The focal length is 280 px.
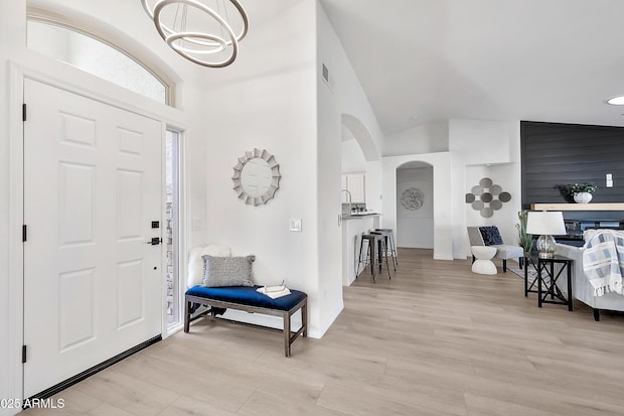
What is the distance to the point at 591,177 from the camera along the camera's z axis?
5989mm

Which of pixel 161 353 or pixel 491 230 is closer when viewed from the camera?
pixel 161 353

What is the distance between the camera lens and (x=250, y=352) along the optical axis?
2.50 meters

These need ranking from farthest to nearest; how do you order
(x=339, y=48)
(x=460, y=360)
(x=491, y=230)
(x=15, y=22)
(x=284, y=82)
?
(x=491, y=230), (x=339, y=48), (x=284, y=82), (x=460, y=360), (x=15, y=22)

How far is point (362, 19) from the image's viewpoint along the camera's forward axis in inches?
123

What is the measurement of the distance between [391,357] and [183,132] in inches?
119

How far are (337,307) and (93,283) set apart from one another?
2400mm

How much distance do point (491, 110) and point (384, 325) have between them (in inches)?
209

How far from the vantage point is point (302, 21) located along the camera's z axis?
279 cm

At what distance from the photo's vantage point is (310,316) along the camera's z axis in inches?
110

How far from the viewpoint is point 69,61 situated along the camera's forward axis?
2.20 m

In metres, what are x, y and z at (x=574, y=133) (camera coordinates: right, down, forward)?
(5.79, -1.64, 6.07)

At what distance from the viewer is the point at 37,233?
1.89 m

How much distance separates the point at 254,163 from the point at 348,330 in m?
2.03

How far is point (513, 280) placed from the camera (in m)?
4.75

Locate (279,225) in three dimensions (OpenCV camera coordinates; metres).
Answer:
(-0.34, 0.18, 2.90)

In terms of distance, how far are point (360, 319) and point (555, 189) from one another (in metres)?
5.98

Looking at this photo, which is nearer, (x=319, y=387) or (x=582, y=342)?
(x=319, y=387)

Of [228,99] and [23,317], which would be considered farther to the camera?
[228,99]

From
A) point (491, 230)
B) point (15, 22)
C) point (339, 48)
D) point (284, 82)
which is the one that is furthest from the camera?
point (491, 230)

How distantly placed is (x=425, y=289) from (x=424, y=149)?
4417 mm

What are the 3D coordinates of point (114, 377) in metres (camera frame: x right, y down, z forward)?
(-1.52, 1.30, 2.14)

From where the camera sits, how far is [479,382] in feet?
6.65
